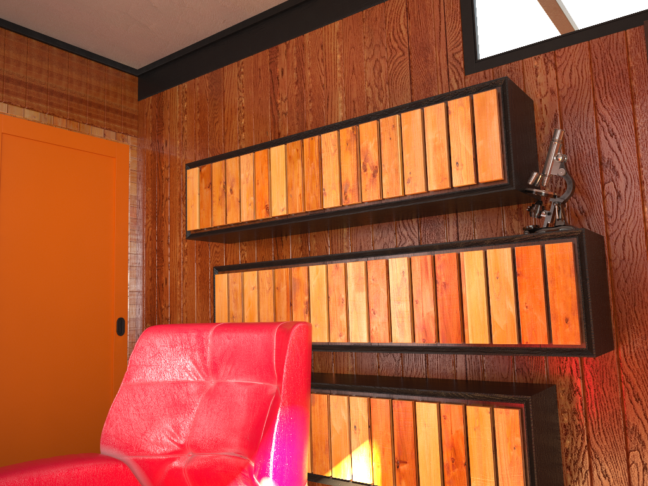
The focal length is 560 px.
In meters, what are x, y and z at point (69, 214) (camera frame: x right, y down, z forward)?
(-1.47, -0.16, 3.24)

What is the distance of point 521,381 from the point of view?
6.83 ft

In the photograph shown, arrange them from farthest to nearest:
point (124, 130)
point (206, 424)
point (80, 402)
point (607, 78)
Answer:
point (124, 130) → point (80, 402) → point (607, 78) → point (206, 424)

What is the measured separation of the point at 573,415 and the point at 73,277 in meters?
2.66

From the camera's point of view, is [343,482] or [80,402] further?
[80,402]

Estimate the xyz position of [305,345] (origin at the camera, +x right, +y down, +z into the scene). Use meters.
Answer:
(-0.04, 0.23, 1.28)

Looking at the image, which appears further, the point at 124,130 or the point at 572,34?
the point at 124,130

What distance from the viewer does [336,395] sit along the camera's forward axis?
7.20ft

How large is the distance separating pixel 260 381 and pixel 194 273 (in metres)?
1.87

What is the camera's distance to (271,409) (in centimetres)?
132

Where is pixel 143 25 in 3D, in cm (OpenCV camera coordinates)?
(-100, -120, 311)

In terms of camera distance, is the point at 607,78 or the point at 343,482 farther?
the point at 343,482

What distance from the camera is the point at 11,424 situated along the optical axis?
288 centimetres

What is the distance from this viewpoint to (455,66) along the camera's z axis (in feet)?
7.67

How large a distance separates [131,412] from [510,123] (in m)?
1.47

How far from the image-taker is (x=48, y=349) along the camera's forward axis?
307 centimetres

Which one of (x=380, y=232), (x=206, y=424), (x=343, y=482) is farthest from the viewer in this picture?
(x=380, y=232)

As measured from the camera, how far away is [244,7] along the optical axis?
9.72ft

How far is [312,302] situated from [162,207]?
1545mm

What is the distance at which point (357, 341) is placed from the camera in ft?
7.05

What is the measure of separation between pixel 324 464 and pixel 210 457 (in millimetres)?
861

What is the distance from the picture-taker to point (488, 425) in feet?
5.98

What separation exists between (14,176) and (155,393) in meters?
2.08
